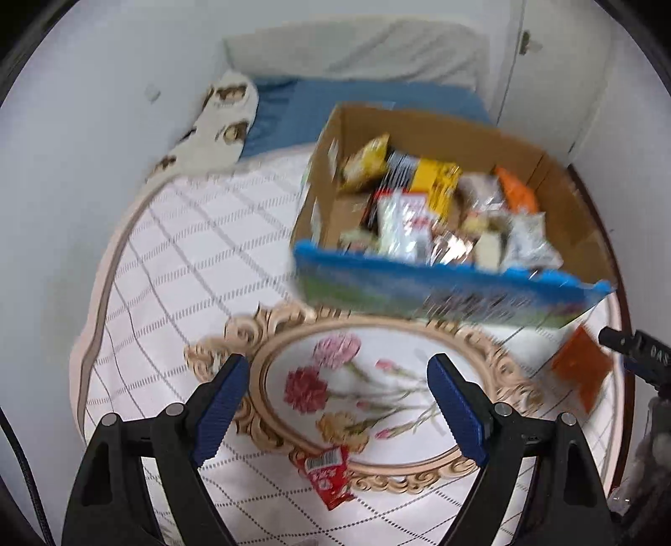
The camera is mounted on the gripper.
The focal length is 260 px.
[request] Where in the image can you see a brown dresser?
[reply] not in the image
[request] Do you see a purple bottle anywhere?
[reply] no
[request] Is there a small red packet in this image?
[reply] yes
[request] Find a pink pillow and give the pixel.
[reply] not in view
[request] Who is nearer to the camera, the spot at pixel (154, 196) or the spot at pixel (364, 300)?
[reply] the spot at pixel (364, 300)
